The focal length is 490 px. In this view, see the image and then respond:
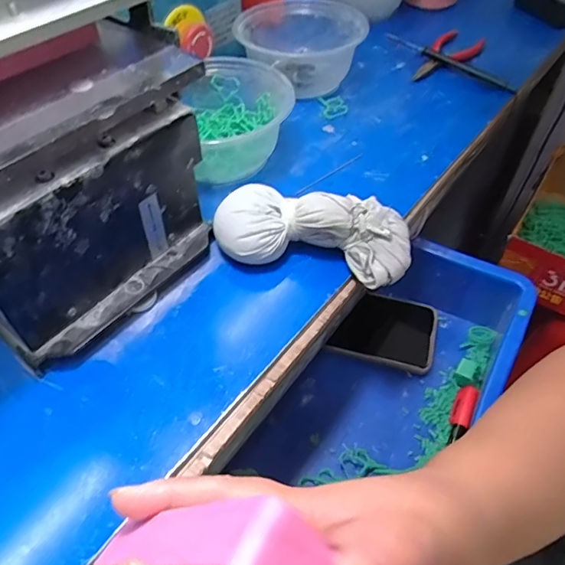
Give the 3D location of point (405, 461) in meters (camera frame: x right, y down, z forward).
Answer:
(0.102, 0.148, 0.401)

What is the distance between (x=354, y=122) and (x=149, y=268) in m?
0.268

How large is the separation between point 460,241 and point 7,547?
105.2 cm

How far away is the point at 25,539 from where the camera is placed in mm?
245

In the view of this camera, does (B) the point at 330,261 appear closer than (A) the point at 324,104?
Yes

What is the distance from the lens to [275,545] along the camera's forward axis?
130 mm

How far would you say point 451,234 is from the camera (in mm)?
1094

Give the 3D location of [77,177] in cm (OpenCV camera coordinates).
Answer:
(-10.8, -5.5, 25.6)

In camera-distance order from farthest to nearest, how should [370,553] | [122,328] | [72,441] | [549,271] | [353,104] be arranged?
[549,271] → [353,104] → [122,328] → [72,441] → [370,553]

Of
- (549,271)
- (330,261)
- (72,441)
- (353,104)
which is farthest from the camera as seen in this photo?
(549,271)

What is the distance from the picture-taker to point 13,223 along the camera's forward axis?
23.8 centimetres

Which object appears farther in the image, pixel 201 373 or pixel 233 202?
pixel 233 202

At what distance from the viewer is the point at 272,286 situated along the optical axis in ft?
1.150

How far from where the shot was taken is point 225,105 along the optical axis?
1.496 feet

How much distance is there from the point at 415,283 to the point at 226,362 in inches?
9.67

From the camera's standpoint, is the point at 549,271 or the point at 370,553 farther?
the point at 549,271

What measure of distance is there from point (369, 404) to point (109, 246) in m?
0.263

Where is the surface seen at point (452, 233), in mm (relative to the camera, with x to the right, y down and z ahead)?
(382, -109, 1091)

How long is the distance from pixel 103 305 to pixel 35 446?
9.2 cm

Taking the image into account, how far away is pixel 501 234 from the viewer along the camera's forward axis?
1092mm

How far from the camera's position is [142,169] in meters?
0.289

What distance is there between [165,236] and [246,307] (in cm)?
7.6

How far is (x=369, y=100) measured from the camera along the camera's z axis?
0.506m
